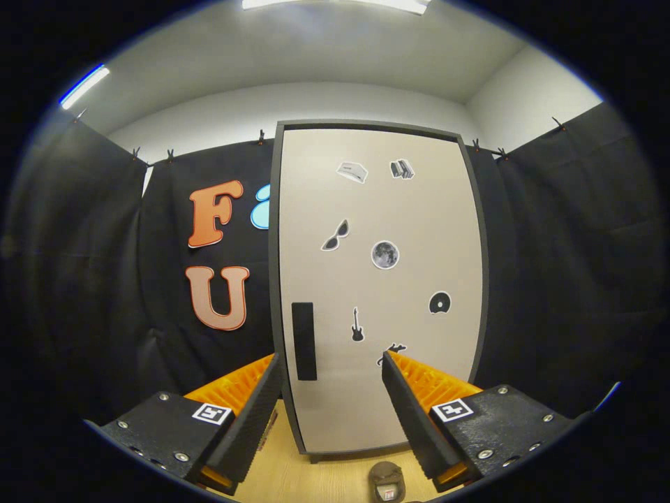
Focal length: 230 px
**Question:** From the camera, how far is the dark upright handle seen at 303,341? Write numbers in words.
**Answer:** twenty-nine centimetres

**Question:** Would you say the shoe cabinet seen at 380,280 lies more than 60 centimetres from where the camera is?
**Answer:** no

**Question:** From where this photo was taken, how far away is the spot at pixel 400,218? Write numbers in words.
**Answer:** thirty-three centimetres

**Question:** What's the camera's distance to the spot at pixel 471,391? Write numbers in words.
**Answer:** seven centimetres

**Question:** What distance separates the spot at pixel 330,411 from the camera? Write numbers in words.
**Answer:** twenty-nine centimetres

**Question:** depth check: the spot at pixel 494,355 vs the spot at pixel 382,334, which is farther
**Answer:** the spot at pixel 494,355

